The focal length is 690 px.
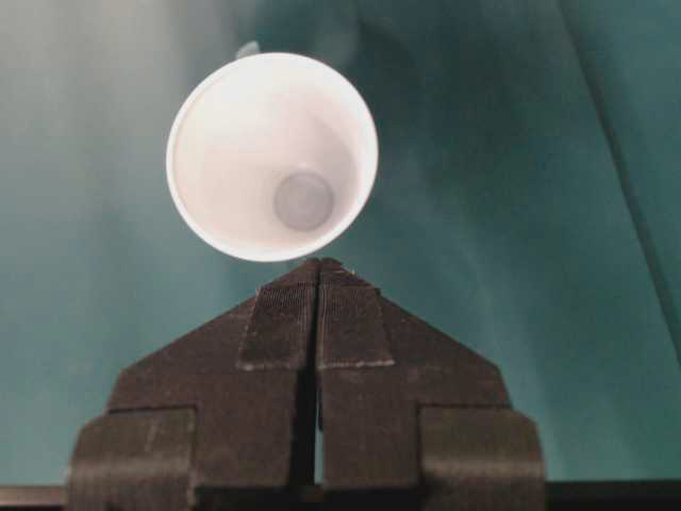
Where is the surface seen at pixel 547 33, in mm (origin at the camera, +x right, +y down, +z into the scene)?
(100, -110, 327)

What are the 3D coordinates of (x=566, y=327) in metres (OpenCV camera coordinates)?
(0.102, 0.027, 0.306)

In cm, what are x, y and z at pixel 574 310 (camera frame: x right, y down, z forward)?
(10.5, 2.0, 30.7)

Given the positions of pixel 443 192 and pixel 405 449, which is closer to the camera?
pixel 405 449

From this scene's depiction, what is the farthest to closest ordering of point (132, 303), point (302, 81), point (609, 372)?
point (132, 303) → point (609, 372) → point (302, 81)

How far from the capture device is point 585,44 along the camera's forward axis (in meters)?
0.324

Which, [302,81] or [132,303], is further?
[132,303]

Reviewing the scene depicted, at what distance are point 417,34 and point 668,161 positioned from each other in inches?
5.12

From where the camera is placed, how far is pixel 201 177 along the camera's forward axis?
27.9cm

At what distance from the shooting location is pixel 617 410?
11.76 inches

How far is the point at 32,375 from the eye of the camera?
33.2 centimetres

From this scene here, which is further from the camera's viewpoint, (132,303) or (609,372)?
(132,303)

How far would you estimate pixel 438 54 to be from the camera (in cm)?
33.1

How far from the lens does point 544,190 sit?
0.316 metres

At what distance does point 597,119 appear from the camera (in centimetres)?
31.8

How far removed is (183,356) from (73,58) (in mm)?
303

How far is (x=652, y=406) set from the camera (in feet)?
0.976

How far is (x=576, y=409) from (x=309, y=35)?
215mm

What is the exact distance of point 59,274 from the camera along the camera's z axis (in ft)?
1.107

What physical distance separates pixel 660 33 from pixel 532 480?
30.3 centimetres

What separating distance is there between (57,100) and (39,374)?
5.41 inches

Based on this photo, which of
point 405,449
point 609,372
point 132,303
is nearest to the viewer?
point 405,449

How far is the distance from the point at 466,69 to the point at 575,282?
11.2cm
